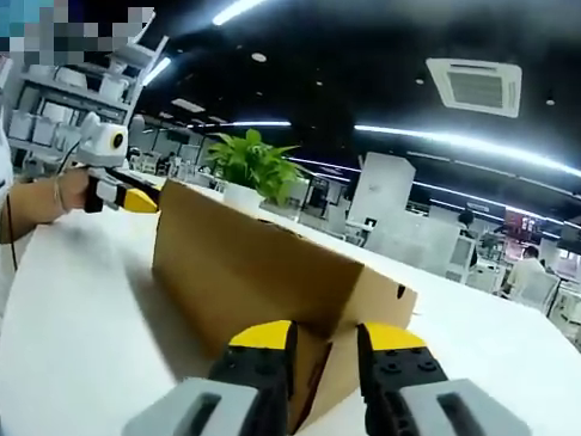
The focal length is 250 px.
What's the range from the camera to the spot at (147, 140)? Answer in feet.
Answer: 16.9 ft
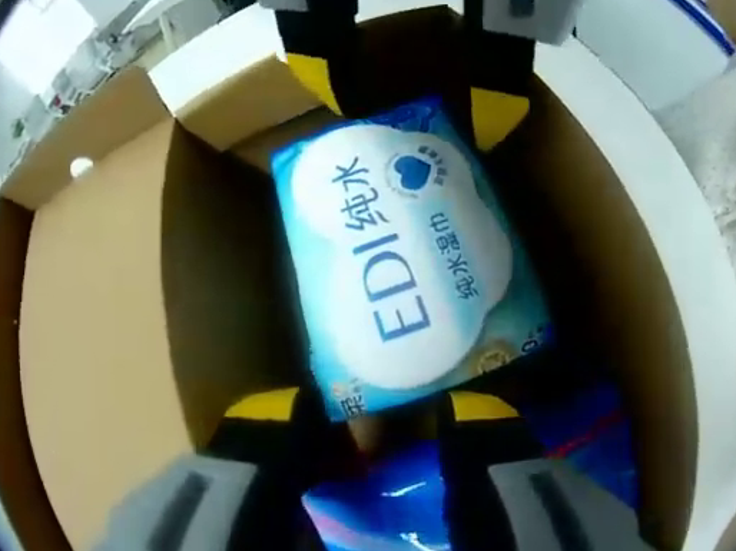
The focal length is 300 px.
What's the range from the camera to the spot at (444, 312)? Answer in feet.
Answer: 0.3 ft
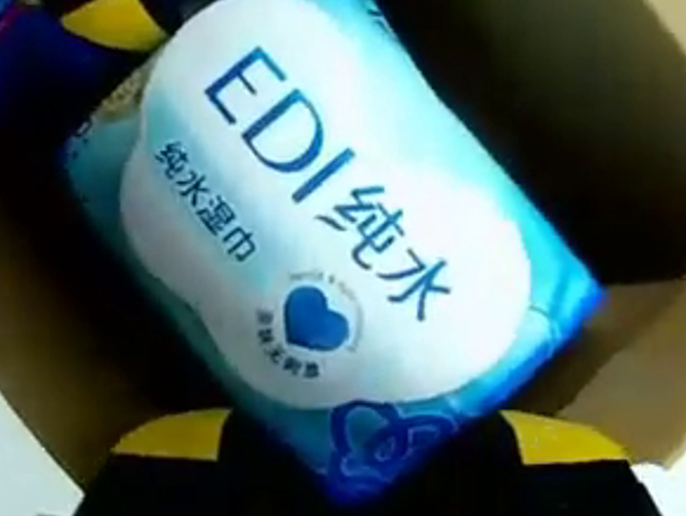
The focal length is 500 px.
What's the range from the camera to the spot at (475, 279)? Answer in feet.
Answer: 0.4 ft
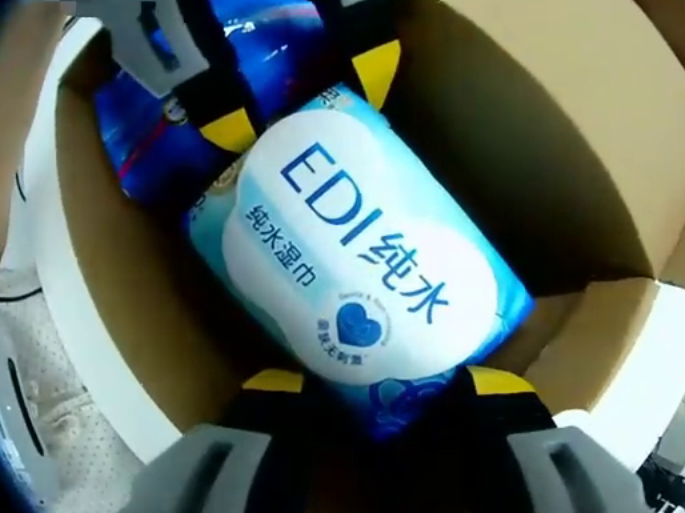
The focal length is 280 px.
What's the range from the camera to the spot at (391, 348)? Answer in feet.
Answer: 0.3 ft
